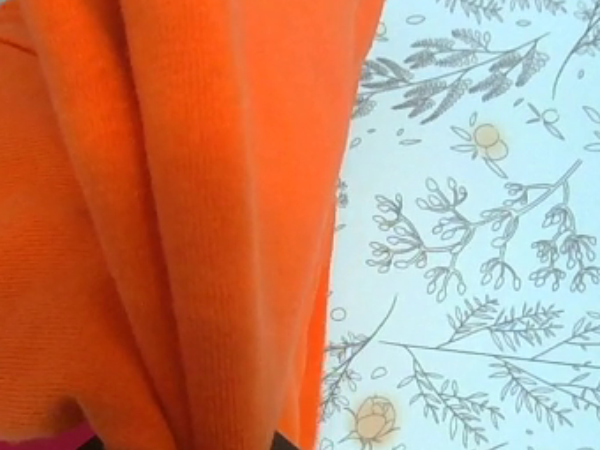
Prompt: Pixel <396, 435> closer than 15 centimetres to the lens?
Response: Nope.

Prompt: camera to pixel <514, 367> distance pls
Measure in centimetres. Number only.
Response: 30.6

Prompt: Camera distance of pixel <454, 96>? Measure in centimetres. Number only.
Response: 32.5

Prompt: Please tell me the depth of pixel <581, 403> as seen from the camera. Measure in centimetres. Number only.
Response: 30.5

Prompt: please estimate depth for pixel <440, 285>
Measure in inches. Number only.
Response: 12.2

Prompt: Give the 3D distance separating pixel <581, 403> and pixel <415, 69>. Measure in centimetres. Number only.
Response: 16.1

